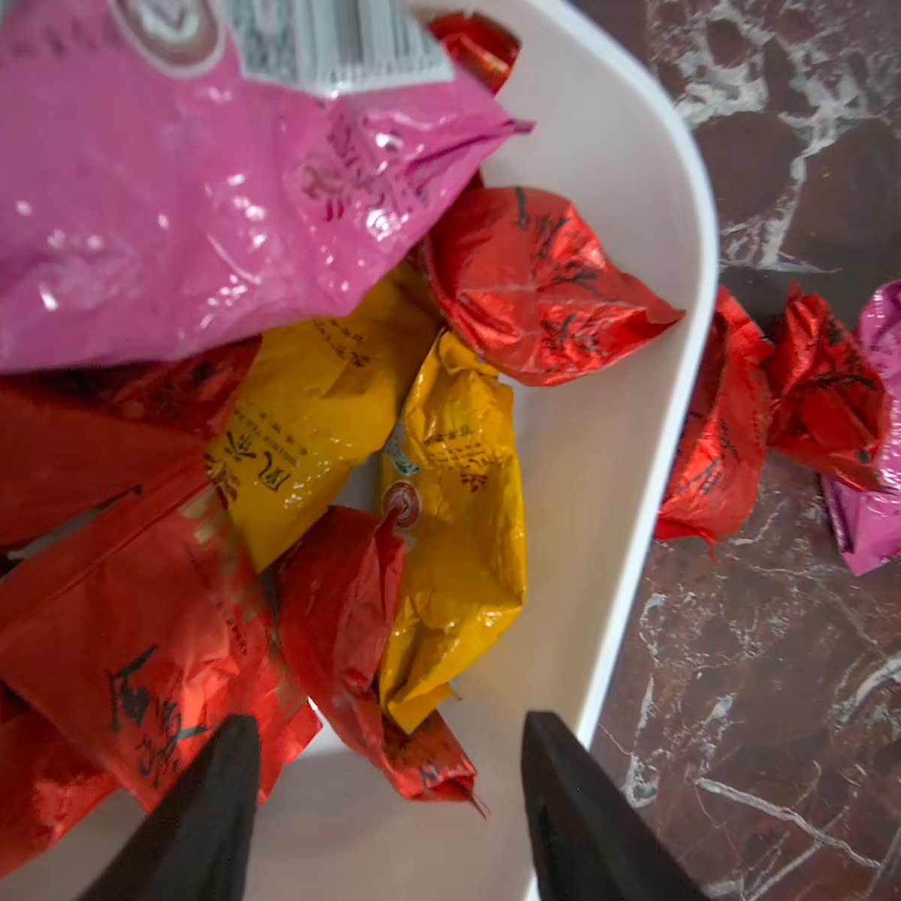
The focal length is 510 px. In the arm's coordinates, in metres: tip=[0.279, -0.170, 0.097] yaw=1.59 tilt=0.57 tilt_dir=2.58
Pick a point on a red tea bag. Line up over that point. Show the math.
Red tea bag: pixel (423, 768)
Going straight down, the gripper lands at: (354, 677)
Offset right in the image ≈ 0.017 m
Offset up in the image ≈ -0.021 m
Image right, in the arm's axes = (cos(yaw), sin(yaw)) = (cos(1.59), sin(1.59)) = (-0.019, 1.000)
Image up, in the arm's axes = (-sin(yaw), cos(yaw)) = (-1.000, -0.019)
Move = offset right · image right + offset up · image up = 0.017 · (-0.019, 1.000) + (-0.021) · (-1.000, -0.019) = (0.021, 0.017) m
Goal = tip + move = (0.279, -0.170) + (0.021, 0.017) = (0.300, -0.153) m
Length of the move = √(0.021² + 0.017²) = 0.027 m
Lined up before the move (within 0.02 m)? 0.027 ≥ 0.02, so no
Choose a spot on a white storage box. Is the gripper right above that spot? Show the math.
White storage box: pixel (633, 373)
Going straight down, the gripper lands at: (354, 677)
Offset right in the image ≈ 0.086 m
Offset up in the image ≈ 0.071 m
Image right, in the arm's axes = (cos(yaw), sin(yaw)) = (cos(1.59), sin(1.59)) = (-0.019, 1.000)
Image up, in the arm's axes = (-sin(yaw), cos(yaw)) = (-1.000, -0.019)
Move = offset right · image right + offset up · image up = 0.086 · (-0.019, 1.000) + 0.071 · (-1.000, -0.019) = (-0.073, 0.085) m
Goal = tip + move = (0.279, -0.170) + (-0.073, 0.085) = (0.206, -0.085) m
Length of the move = √((-0.073)² + 0.085²) = 0.112 m
Lined up (within 0.02 m)? 0.112 ≥ 0.02, so no
